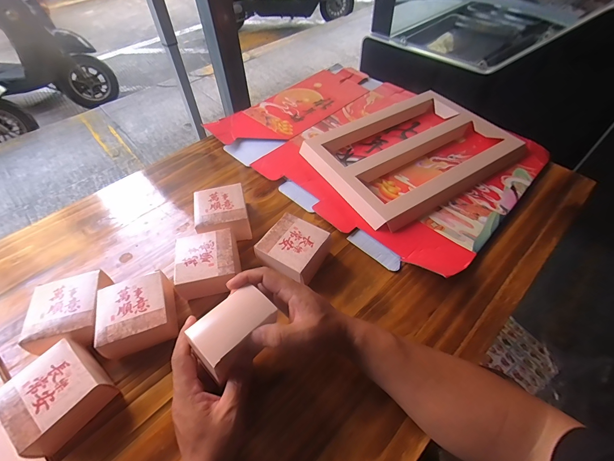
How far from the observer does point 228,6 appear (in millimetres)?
916

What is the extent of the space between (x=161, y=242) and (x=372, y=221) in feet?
1.236

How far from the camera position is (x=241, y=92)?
1.106m

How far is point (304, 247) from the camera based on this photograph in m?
0.450

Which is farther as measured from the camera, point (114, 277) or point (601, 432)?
point (601, 432)

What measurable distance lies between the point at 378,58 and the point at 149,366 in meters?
1.693

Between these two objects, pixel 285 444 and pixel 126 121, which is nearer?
pixel 285 444

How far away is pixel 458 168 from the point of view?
0.614 m

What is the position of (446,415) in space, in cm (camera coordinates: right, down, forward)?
(14.6, 19.3, 31.0)

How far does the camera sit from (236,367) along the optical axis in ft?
1.048

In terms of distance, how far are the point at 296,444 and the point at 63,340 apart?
0.313 meters

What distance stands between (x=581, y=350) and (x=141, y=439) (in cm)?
138.4

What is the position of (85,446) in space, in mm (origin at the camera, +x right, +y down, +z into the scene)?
(-260, 254, 348)

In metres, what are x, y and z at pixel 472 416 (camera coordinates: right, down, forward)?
(0.168, 0.189, 0.302)

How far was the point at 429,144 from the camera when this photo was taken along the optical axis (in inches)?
26.49

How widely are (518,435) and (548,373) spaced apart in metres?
1.033

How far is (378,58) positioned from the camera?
1.558 m

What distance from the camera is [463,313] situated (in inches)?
17.21

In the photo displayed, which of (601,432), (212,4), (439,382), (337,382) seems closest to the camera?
(439,382)

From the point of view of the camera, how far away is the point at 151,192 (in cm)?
60.2

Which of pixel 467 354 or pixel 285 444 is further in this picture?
pixel 467 354

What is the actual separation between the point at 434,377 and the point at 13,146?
2906 millimetres

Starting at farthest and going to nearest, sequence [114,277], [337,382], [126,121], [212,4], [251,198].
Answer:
[126,121] → [212,4] → [251,198] → [114,277] → [337,382]
